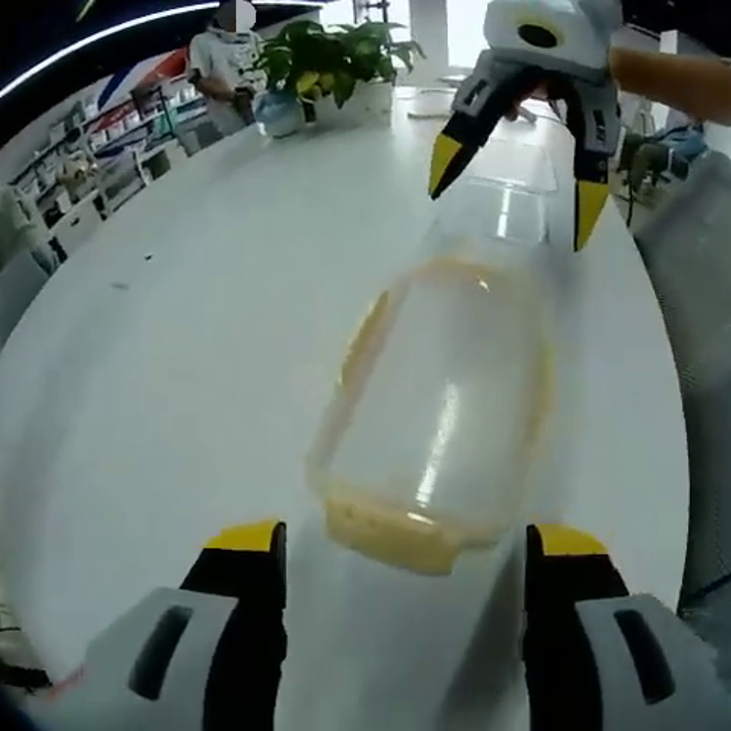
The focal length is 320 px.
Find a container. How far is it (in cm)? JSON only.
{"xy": [422, 453], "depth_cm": 16.5}
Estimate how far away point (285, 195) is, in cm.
35.7
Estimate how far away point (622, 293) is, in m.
0.235
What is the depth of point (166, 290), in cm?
26.2
